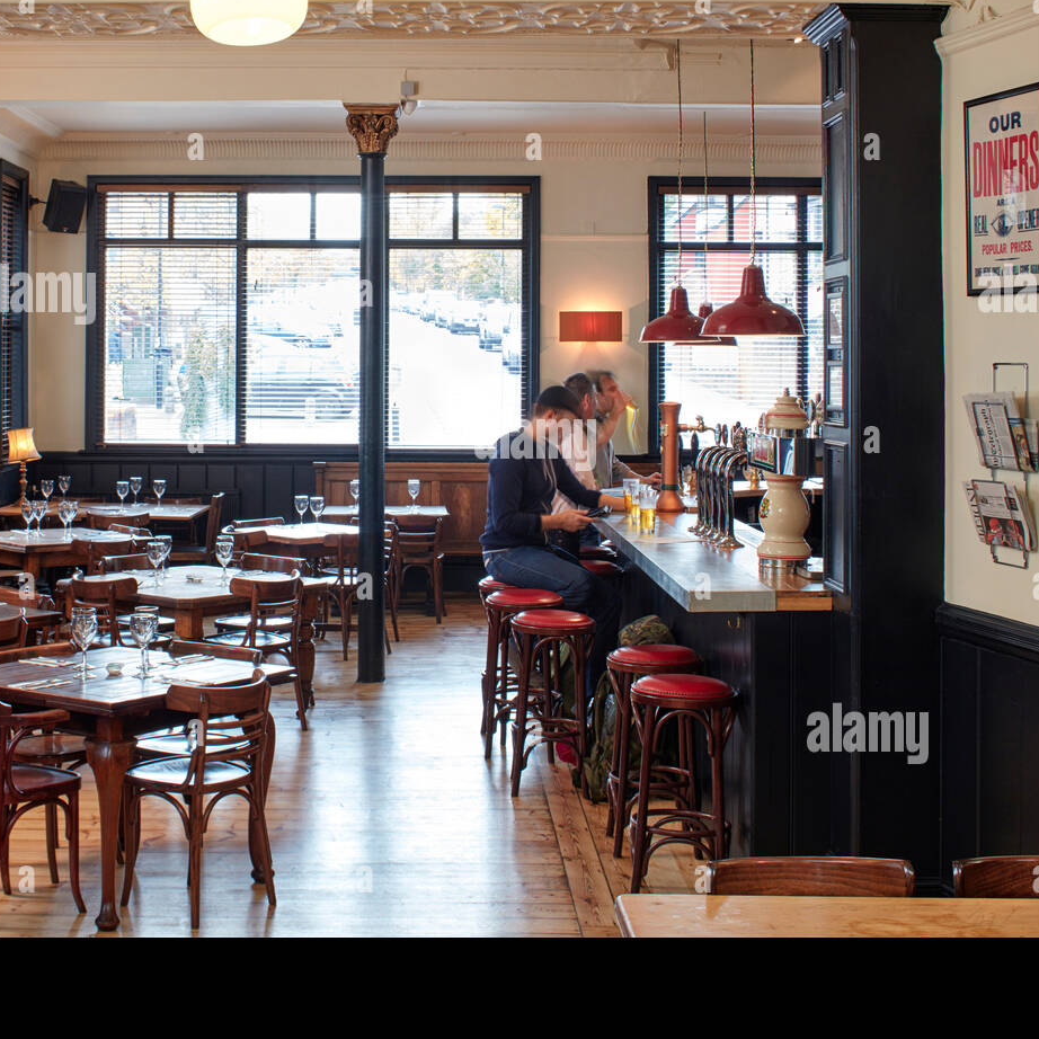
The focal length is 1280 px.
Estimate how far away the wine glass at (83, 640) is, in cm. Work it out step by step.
Edge pixels: (84, 603), (84, 679)
True span ≈ 27.7 cm
Apparent span = 679 − 603 = 76 px
Depth = focal length × true span ÷ apparent span = 1280 × 27.7 ÷ 76 = 466.5 cm
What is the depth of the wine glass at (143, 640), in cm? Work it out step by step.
Edge pixels: (143, 607), (143, 679)
True span ≈ 26.4 cm
Apparent span = 679 − 607 = 72 px
Depth = focal length × true span ÷ apparent span = 1280 × 26.4 ÷ 72 = 469.3 cm
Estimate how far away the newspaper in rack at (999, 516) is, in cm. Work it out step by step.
Edge pixels: (964, 483), (1033, 549)
True span ≈ 33.0 cm
Apparent span = √((1033 − 964)² + (549 − 483)²) = 95 px
Depth = focal length × true span ÷ apparent span = 1280 × 33.0 ÷ 95 = 444.6 cm
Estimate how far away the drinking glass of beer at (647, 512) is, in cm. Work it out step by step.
Edge pixels: (648, 484), (648, 535)
True span ≈ 27.0 cm
Apparent span = 535 − 484 = 51 px
Depth = focal length × true span ÷ apparent span = 1280 × 27.0 ÷ 51 = 677.6 cm
